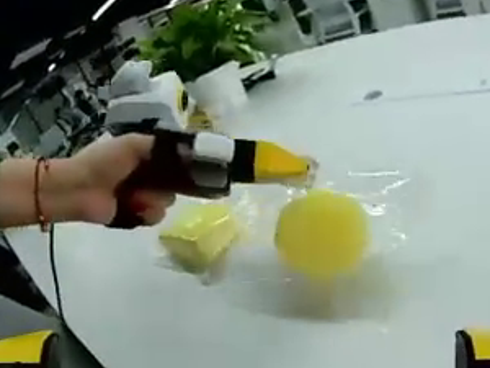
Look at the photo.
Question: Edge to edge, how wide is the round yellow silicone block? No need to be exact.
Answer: About 76 millimetres.

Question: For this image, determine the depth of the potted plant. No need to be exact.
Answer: About 801 millimetres.

